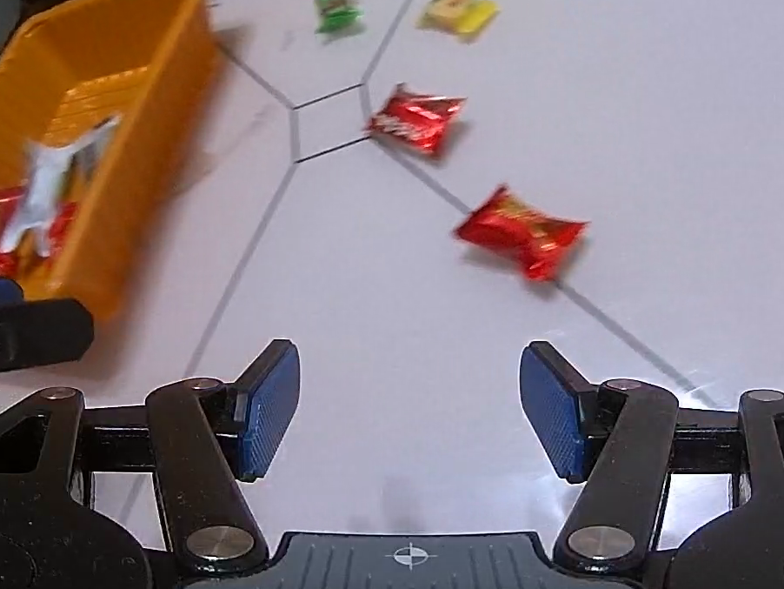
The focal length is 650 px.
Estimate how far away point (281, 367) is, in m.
0.119
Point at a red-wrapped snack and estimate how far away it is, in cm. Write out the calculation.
Pixel: (505, 223)
Edges: (482, 206), (565, 255)
Size in pixels = sqrt((565 - 482)^2 + (255 - 206)^2) = 96 px
Physical size: about 4.1 cm
Depth = focal length * physical size / size in pixels = 650 * 4.1 / 96 = 27.8 cm
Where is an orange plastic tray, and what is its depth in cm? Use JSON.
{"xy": [133, 50], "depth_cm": 46.7}
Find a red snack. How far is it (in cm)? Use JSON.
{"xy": [413, 117], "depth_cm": 33.3}
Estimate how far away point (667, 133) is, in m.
0.293
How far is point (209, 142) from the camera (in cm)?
39.7
